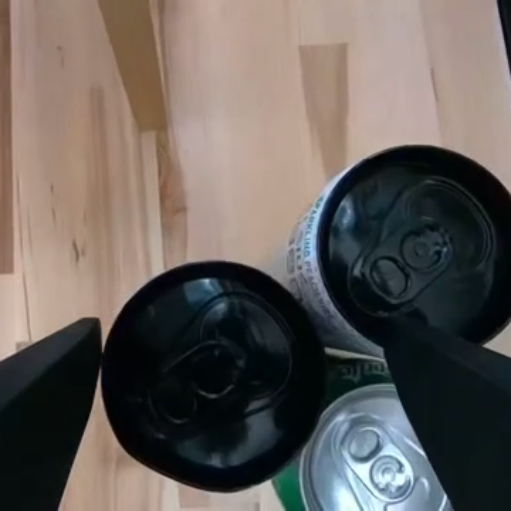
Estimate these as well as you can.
Sideways distance, fingertips to the black-topped can at (213, 369)?
left 0.8 cm
how far up or down should you move the gripper, in its own frame, to line up on the black-topped can at (213, 369)?
down 0.9 cm
